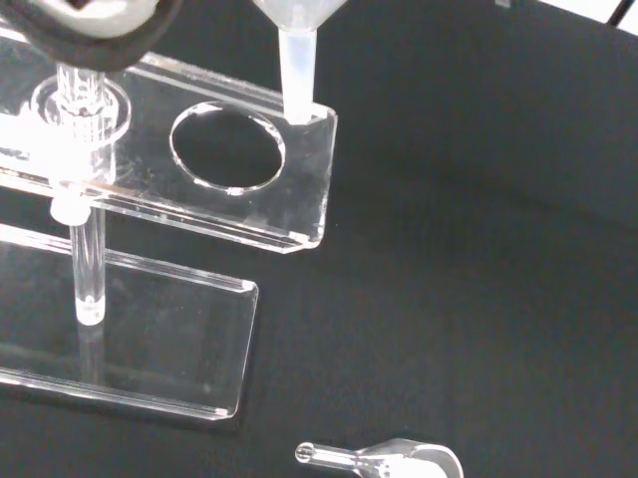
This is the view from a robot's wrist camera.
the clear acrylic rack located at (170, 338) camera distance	39.0cm
